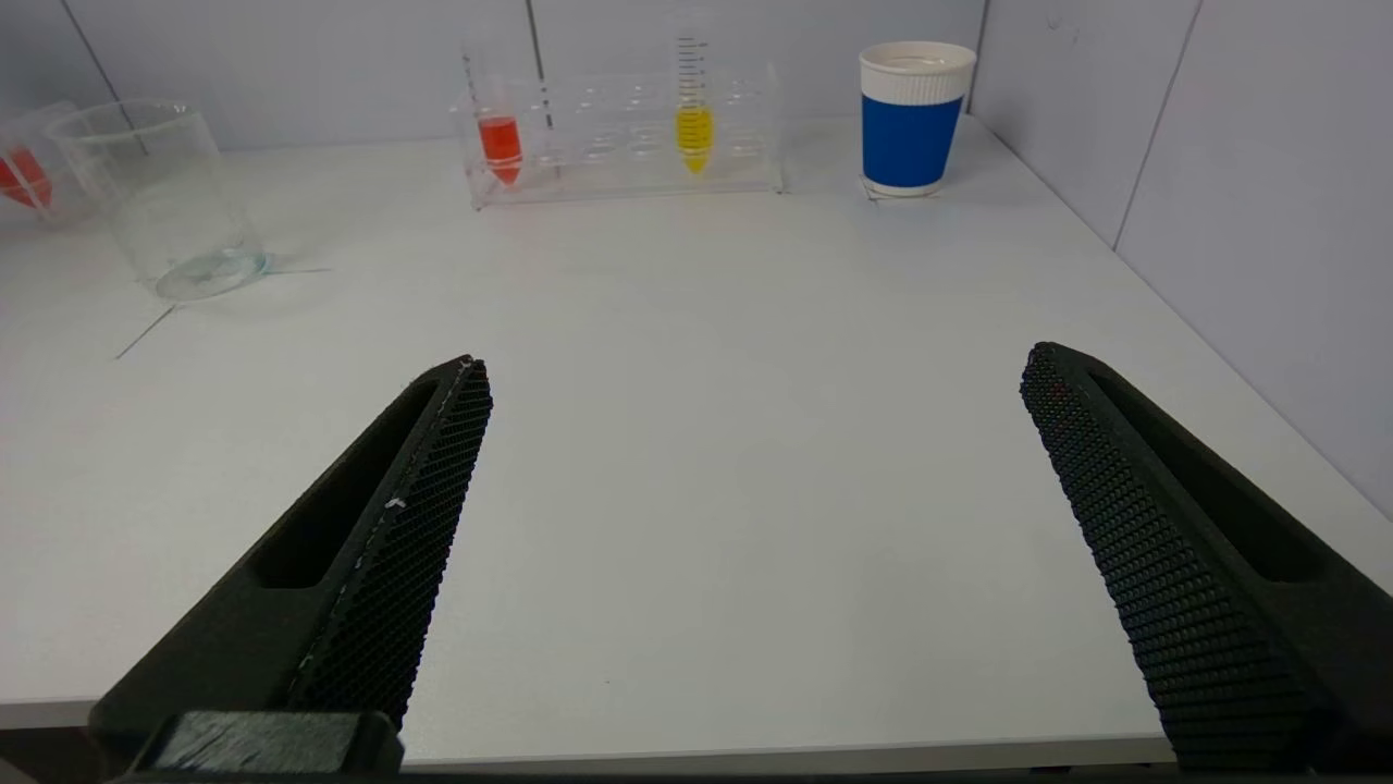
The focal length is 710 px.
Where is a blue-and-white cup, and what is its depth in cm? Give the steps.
Pixel: (916, 72)
Endpoints: (862, 119), (957, 119)
Span in the image = 957 - 862 = 95 px
Physical span ~ 6.4 cm
Distance from the camera = focal length * physical span / span in the image = 710 * 6.4 / 95 = 47.8 cm
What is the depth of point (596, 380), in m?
0.364
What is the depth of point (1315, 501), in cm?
28.1
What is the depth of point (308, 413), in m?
0.355
